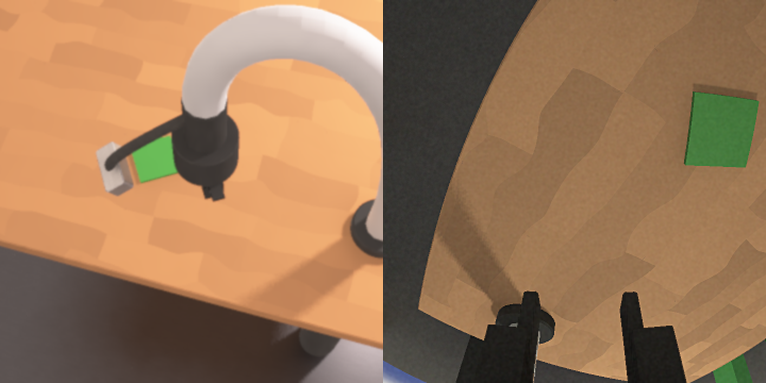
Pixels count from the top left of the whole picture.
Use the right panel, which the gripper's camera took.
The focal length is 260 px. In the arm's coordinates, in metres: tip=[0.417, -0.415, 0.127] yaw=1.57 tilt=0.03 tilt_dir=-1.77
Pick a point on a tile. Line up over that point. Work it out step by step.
Tile: pixel (720, 130)
Where the gripper would land: (586, 176)
Offset right in the picture ≈ 0.120 m
Offset up in the picture ≈ 0.053 m
Picture right, in the arm's axes = (cos(yaw), sin(yaw)) = (cos(1.57), sin(1.57)) = (0.001, 1.000)
Picture up, in the arm's axes = (-sin(yaw), cos(yaw)) = (-1.000, 0.001)
Move = offset right * picture right + offset up * picture up = 0.120 * (0.001, 1.000) + 0.053 * (-1.000, 0.001) = (-0.053, 0.120) m
Target = tip + move = (0.417, -0.415) + (-0.053, 0.120) = (0.364, -0.295) m
Length of the move = sqrt((-0.053)^2 + 0.120^2) = 0.131 m
Already lined up (within 0.02 m)? 0.131 >= 0.02, so no
